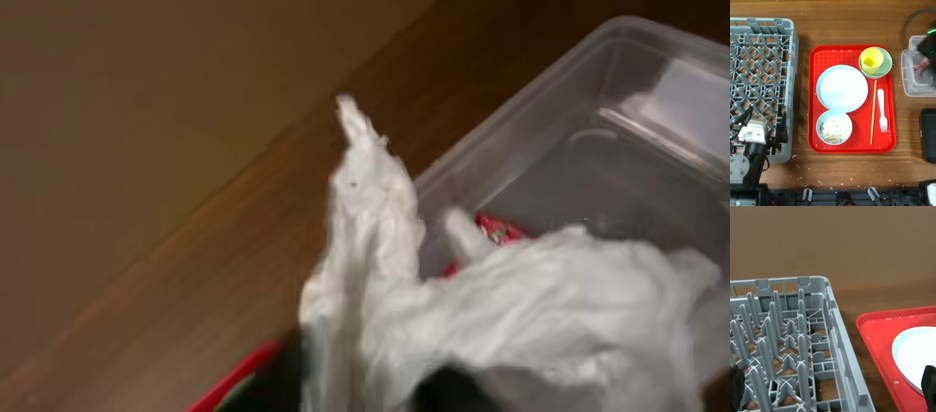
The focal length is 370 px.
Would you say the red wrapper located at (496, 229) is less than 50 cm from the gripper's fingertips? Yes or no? yes
